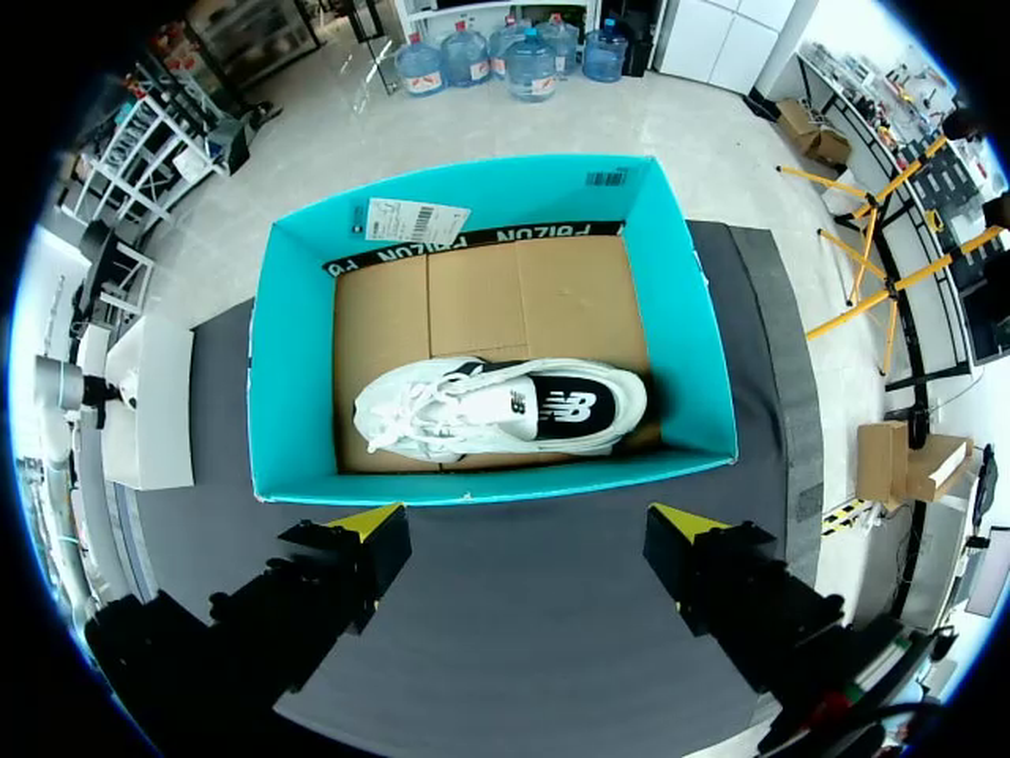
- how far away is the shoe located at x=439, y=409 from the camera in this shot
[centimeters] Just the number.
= 28.8
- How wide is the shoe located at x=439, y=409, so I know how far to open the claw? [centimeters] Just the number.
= 7.7
